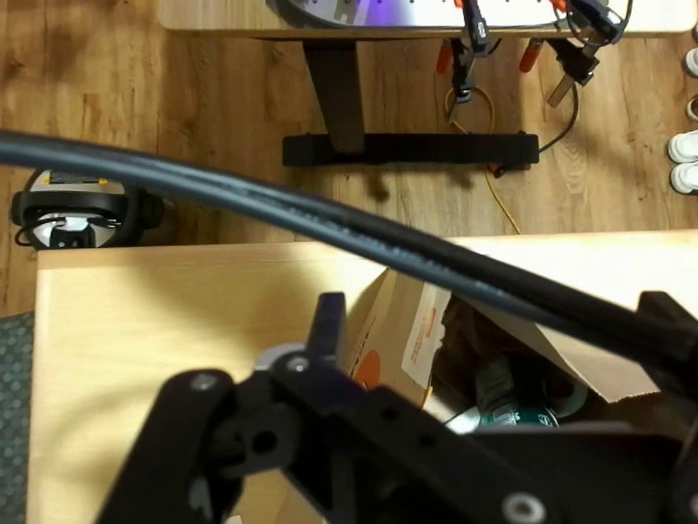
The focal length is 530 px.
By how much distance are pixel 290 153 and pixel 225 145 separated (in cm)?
20.8

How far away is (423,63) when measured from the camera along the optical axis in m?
1.486

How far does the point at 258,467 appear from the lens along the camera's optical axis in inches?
4.66

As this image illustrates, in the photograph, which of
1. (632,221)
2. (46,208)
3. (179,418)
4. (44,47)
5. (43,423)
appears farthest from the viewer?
(44,47)

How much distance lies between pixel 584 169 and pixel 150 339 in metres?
1.237

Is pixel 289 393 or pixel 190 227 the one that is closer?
pixel 289 393

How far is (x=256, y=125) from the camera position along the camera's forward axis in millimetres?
1491

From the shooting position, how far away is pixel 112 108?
1.518 meters

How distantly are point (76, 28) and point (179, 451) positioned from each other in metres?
1.764

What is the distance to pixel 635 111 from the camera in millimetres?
1453

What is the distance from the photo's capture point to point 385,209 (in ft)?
4.733

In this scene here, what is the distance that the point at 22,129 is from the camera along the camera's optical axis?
1519 millimetres

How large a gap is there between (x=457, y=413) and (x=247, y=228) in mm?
1093

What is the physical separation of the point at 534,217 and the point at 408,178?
36.3 cm

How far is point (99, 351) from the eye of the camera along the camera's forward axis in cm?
65.0

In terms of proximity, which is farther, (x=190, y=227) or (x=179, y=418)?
(x=190, y=227)

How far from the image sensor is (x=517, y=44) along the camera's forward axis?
148.5 centimetres

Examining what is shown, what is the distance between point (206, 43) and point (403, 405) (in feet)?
5.314

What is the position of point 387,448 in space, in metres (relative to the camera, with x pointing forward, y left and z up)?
(0.083, -0.006, -0.029)

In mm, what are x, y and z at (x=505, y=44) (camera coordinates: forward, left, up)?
(1486, -446, 621)

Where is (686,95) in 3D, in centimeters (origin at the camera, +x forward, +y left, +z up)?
(145.3, -96.6, 47.7)

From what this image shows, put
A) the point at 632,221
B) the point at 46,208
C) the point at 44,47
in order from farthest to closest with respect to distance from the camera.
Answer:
the point at 44,47 → the point at 632,221 → the point at 46,208

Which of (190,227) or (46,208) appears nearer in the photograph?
(46,208)
